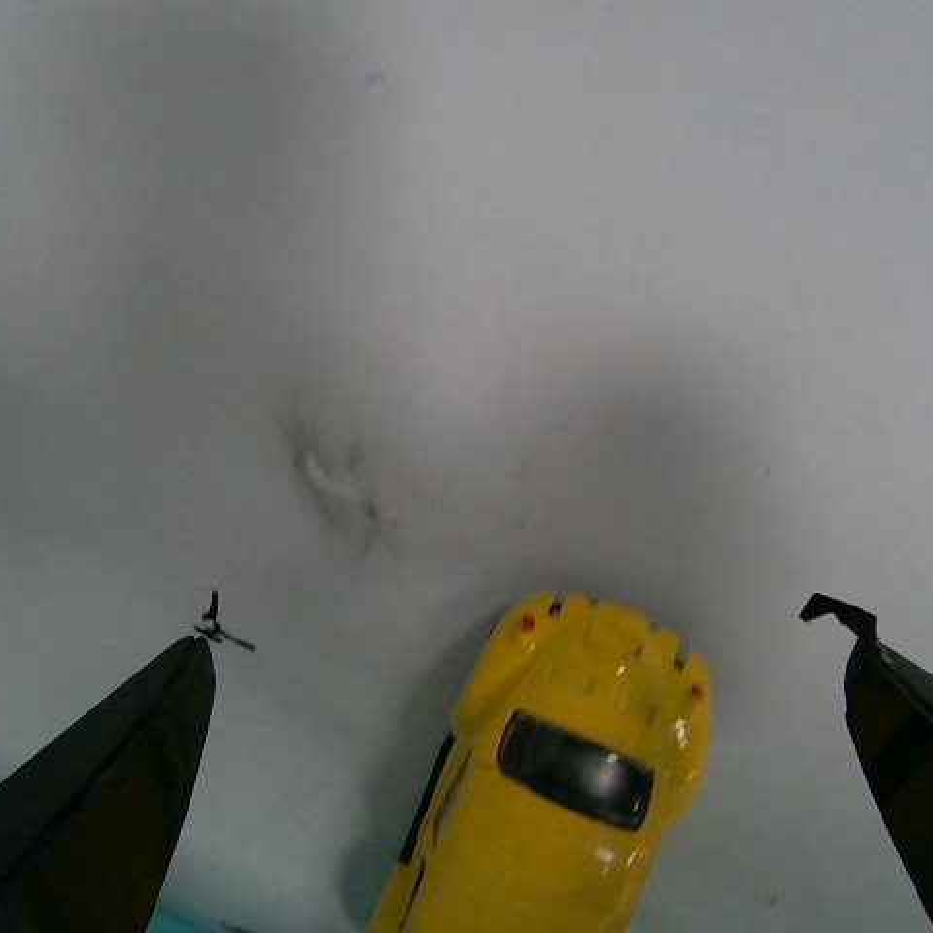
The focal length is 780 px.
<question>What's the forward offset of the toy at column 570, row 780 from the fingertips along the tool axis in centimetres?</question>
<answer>0.6 cm</answer>
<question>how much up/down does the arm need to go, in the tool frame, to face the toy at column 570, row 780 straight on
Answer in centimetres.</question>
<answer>Down: 3.5 cm</answer>
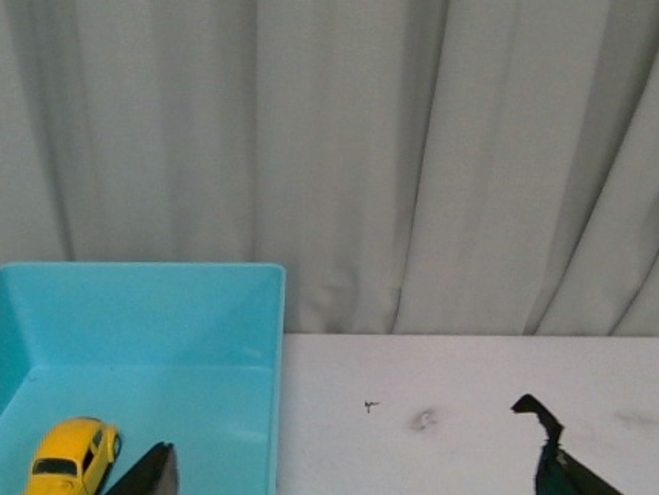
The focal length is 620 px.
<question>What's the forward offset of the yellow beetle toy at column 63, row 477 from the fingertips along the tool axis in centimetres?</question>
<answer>20.6 cm</answer>
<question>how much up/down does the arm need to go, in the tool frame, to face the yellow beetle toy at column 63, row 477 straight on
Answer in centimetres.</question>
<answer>Down: 21.0 cm</answer>
